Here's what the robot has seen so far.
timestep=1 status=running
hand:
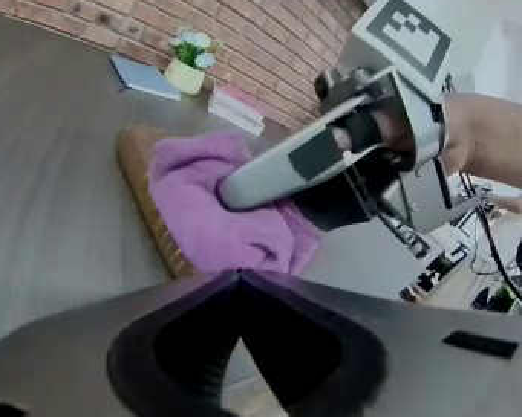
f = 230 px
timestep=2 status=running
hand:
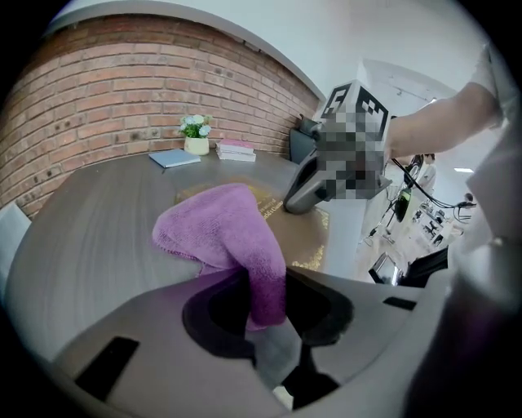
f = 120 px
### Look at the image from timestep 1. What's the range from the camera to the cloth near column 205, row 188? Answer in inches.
about 5.4 inches

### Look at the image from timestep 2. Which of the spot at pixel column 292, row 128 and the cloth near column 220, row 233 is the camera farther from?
the spot at pixel column 292, row 128

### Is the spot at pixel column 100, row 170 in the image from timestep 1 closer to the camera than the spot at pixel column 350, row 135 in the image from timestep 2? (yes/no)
no

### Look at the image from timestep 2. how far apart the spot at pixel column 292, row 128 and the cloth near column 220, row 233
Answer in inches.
about 49.4 inches

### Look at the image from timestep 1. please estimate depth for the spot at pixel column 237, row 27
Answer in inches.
about 24.8 inches

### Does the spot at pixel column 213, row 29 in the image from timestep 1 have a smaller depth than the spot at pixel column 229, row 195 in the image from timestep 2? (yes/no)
no

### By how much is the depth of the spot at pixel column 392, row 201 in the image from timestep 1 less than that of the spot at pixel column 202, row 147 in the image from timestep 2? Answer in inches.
13.7 inches

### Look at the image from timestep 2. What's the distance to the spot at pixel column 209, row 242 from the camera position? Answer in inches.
about 3.8 inches

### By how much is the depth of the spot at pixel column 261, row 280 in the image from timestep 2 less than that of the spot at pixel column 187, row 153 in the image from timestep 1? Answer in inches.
2.2 inches

